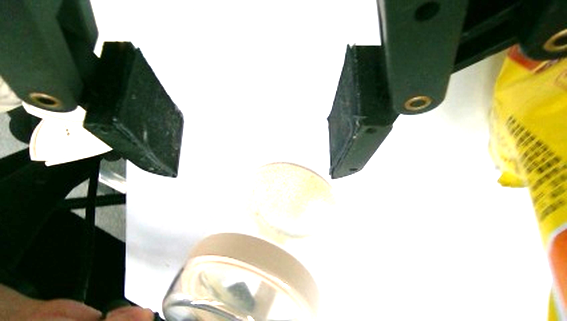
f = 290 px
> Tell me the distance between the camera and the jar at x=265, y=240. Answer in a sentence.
Measured from the camera, the jar at x=265, y=240 is 15 centimeters away.
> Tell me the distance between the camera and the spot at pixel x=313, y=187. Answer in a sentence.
Relative to the camera, the spot at pixel x=313, y=187 sits at a depth of 19 centimeters.
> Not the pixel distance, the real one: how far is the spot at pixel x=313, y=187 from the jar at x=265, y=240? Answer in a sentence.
A string stretched from the spot at pixel x=313, y=187 to the jar at x=265, y=240 would measure 6 centimeters.
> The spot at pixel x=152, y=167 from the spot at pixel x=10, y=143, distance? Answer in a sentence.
The straight-line distance between the spot at pixel x=152, y=167 and the spot at pixel x=10, y=143 is 187 centimeters.
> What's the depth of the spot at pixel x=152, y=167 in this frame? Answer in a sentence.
The camera's distance to the spot at pixel x=152, y=167 comes out to 9 centimeters.
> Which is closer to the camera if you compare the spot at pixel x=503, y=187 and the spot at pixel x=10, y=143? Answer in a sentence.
Between the spot at pixel x=503, y=187 and the spot at pixel x=10, y=143, the lens is nearest to the spot at pixel x=503, y=187.
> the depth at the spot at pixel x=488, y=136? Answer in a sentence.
The spot at pixel x=488, y=136 has a depth from the camera of 16 centimeters.
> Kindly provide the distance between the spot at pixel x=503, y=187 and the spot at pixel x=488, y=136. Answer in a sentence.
The direct distance between the spot at pixel x=503, y=187 and the spot at pixel x=488, y=136 works out to 4 centimeters.
